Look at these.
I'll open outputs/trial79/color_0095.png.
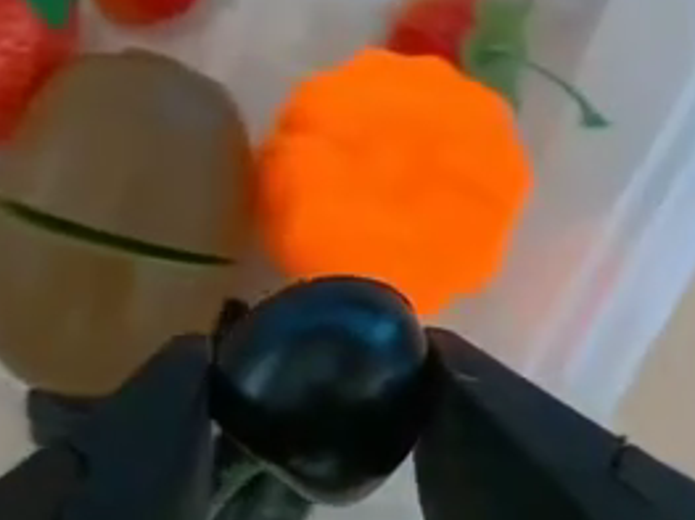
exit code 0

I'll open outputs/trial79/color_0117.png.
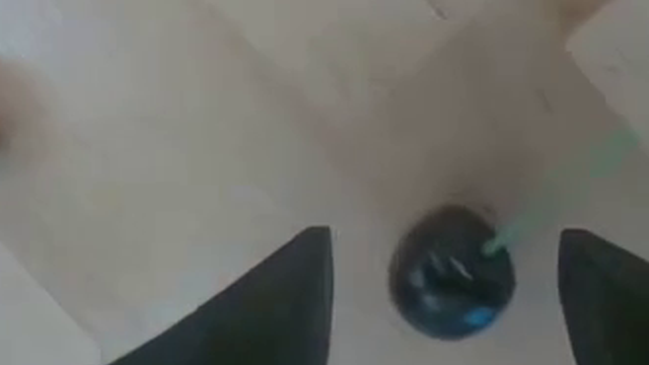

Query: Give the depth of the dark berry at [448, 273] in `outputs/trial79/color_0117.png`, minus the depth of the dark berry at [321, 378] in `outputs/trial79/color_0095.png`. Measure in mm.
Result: 31
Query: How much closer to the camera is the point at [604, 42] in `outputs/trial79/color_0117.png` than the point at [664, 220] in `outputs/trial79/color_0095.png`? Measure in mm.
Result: 112
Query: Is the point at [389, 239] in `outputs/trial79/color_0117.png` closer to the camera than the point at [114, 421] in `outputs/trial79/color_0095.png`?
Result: No.
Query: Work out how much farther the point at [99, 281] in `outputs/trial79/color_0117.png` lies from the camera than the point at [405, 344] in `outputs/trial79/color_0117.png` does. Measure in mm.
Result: 26
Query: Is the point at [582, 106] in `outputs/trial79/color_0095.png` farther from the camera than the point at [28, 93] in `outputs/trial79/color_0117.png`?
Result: Yes.
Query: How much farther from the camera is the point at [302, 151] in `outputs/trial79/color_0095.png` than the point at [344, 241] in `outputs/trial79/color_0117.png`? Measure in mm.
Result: 26
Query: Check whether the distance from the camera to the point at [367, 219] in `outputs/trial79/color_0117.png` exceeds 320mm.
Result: No.
